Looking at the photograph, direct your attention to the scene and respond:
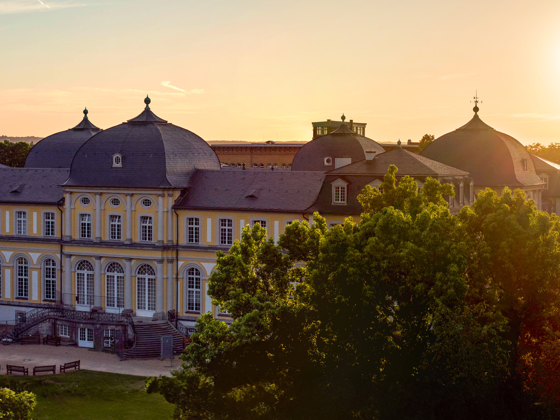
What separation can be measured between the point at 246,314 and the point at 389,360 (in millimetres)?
5377

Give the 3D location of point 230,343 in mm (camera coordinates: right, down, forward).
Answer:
(-1613, 4491, 30744)

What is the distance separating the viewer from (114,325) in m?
48.6

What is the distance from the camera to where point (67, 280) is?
52436mm

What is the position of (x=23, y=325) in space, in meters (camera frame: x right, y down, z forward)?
(-13.69, 6.26, 50.99)

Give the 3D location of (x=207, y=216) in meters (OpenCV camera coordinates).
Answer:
(-3.81, 0.37, 49.43)

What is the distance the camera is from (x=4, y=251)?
180 feet

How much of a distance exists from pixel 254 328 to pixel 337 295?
12.4ft

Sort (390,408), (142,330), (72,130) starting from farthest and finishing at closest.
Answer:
(72,130) > (142,330) > (390,408)

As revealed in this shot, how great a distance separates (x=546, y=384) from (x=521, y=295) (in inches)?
116

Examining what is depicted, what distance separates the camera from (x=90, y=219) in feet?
169

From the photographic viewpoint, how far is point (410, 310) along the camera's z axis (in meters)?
28.0

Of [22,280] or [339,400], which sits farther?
[22,280]

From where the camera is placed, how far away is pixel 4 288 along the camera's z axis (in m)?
54.9

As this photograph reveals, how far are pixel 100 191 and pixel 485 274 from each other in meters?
28.1

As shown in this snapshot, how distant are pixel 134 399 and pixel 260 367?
1059 cm

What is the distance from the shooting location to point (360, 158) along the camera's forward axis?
196 feet

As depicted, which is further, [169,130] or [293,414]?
[169,130]

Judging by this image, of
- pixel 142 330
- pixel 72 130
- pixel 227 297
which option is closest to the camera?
pixel 227 297

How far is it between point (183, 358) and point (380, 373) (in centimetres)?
747

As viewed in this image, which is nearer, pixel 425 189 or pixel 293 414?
pixel 293 414

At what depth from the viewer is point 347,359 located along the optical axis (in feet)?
91.7

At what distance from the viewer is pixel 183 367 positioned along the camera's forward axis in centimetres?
3169
